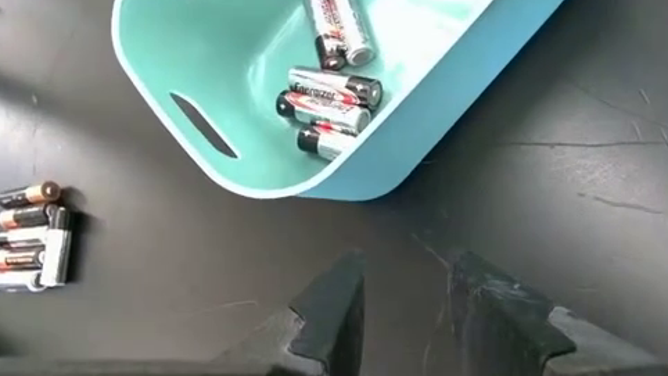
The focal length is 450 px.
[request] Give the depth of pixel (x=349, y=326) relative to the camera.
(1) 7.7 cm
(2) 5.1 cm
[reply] 1
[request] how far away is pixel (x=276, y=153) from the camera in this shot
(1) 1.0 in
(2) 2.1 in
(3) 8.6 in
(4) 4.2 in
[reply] 3
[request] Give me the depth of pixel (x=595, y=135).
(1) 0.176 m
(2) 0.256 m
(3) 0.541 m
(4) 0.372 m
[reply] 1
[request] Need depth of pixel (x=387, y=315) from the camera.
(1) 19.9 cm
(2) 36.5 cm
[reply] 1
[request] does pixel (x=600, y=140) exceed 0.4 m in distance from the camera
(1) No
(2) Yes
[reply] 1
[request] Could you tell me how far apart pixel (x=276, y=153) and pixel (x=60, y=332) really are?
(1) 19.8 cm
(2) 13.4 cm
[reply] 1
